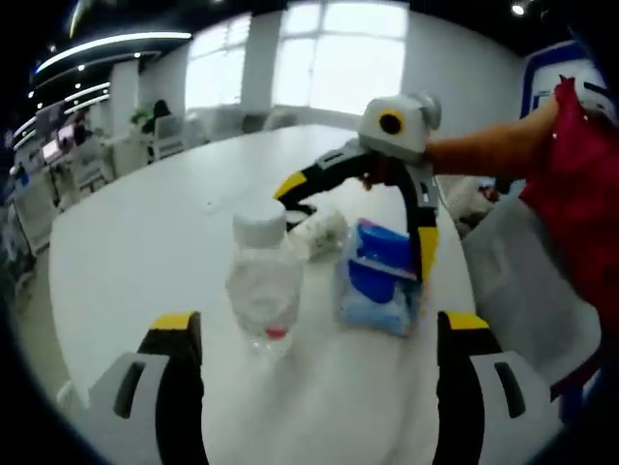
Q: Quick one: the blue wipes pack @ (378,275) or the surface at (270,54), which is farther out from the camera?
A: Farther: the surface at (270,54)
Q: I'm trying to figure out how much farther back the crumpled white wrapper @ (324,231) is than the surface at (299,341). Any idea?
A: Around 10.5 cm, I think.
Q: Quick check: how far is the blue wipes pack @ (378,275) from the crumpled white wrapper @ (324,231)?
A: Estimated: 11.3 cm.
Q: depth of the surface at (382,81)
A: That's 194.3 cm.
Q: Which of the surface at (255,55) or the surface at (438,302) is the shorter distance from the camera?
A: The surface at (438,302), by the look of it.
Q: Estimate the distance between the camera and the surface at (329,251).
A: Maybe 36.0 cm.
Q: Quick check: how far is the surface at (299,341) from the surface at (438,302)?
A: approx 23.2 cm
